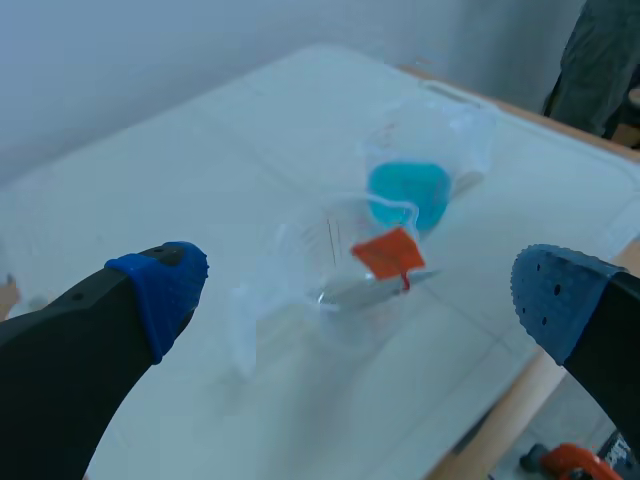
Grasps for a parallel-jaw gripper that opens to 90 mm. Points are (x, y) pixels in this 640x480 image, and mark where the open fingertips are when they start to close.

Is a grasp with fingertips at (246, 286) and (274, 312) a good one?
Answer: Yes

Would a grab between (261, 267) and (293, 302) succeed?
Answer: Yes

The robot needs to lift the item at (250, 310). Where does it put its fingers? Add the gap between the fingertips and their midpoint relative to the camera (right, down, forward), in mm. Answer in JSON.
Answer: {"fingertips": [[228, 281], [332, 270]], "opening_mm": 82, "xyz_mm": [-33, 22, 307]}

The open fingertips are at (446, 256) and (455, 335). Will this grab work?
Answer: No

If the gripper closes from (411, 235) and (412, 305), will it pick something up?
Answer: Yes

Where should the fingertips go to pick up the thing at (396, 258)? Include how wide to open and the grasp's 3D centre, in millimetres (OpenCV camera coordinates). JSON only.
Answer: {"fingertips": [[341, 261], [434, 265]], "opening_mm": 72, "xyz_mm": [50, 12, 307]}

